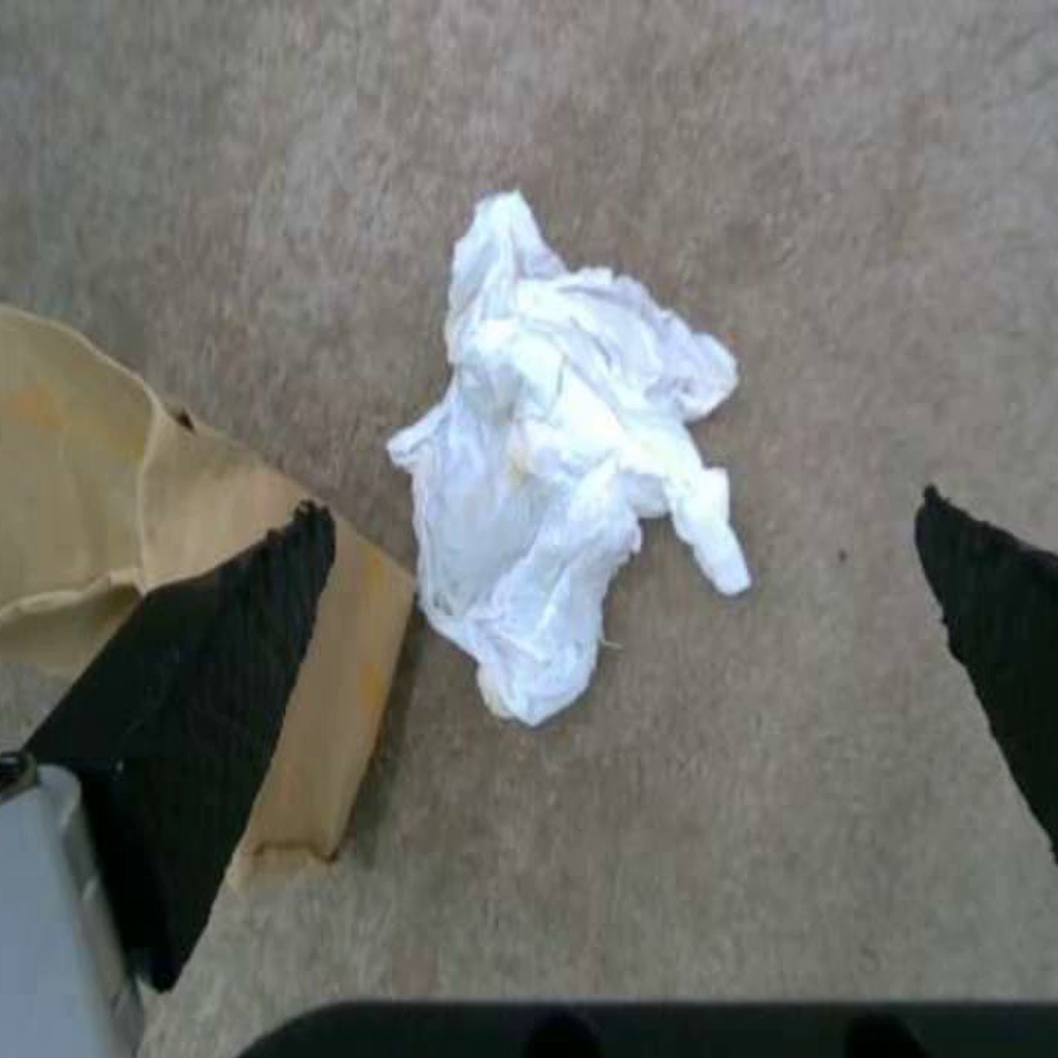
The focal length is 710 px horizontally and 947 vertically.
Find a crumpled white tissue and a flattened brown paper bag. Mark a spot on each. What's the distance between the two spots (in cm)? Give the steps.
Crumpled white tissue: pixel (571, 453), depth: about 20.0 cm
Flattened brown paper bag: pixel (21, 457), depth: about 20.7 cm
Difference in the image plane: about 16.2 cm
Depth difference = 20.7 - 20.0 = 0.7 cm
Distance = sqrt(difference in the image plane^2 + depth difference^2) = sqrt(16.2^2 + 0.7^2) = 16.2 cm
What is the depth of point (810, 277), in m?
0.197
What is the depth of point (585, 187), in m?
0.223
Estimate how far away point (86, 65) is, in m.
0.306
